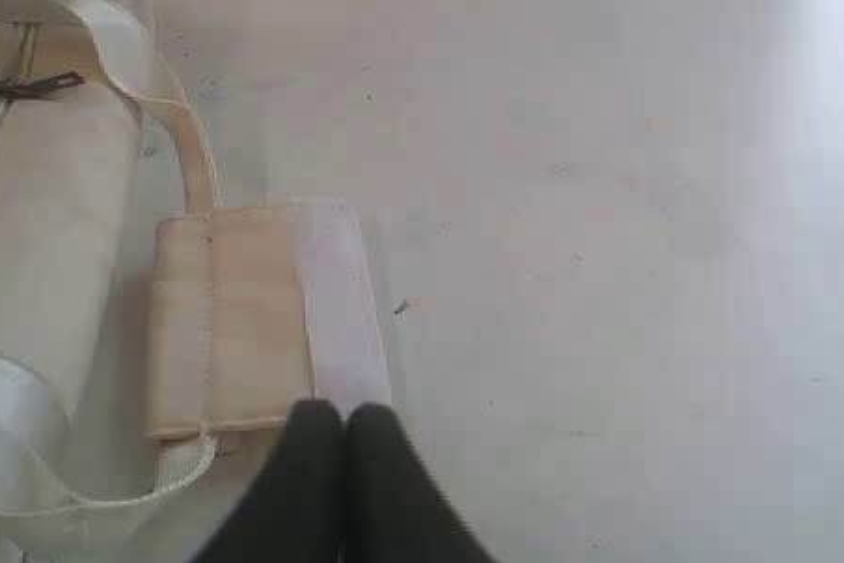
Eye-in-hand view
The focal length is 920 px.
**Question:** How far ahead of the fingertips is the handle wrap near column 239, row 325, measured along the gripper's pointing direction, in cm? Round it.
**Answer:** 19 centimeters.

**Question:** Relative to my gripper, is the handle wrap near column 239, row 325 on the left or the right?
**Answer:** Left.

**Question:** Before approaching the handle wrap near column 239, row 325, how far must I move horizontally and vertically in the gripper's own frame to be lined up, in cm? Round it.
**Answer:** 3 centimeters to the left / 7 centimeters down.

